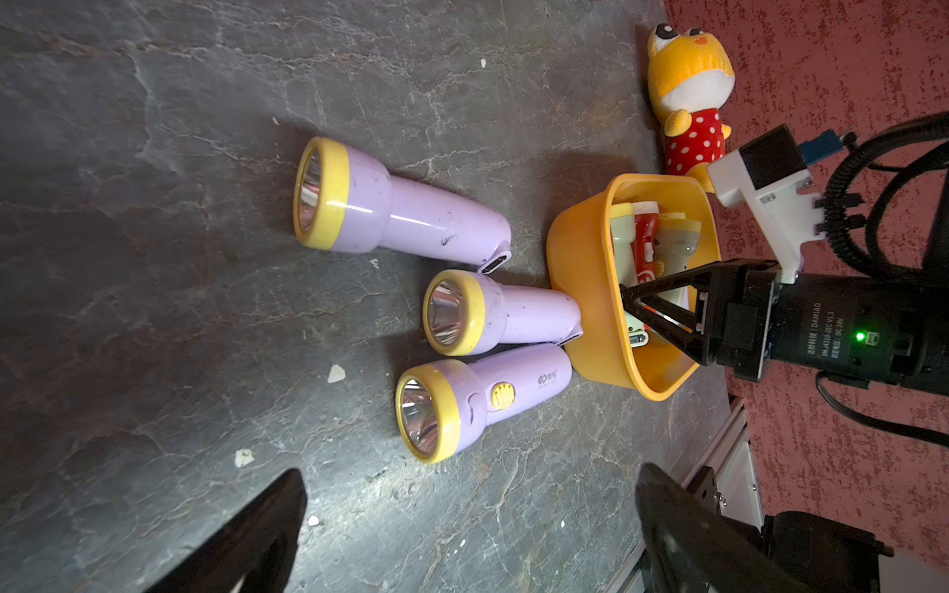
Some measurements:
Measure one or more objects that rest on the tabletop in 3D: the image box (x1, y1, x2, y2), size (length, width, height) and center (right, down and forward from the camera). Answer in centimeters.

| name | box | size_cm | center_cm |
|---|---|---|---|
| purple flashlight | [294, 137, 511, 273] | [11.4, 4.1, 4.6] | [-3.2, -3.4, 18.1] |
| purple flashlight | [395, 343, 572, 464] | [11.1, 4.1, 4.6] | [0.9, 4.6, 20.3] |
| purple flashlight | [423, 270, 583, 356] | [11.2, 4.2, 4.6] | [2.4, 1.1, 22.0] |

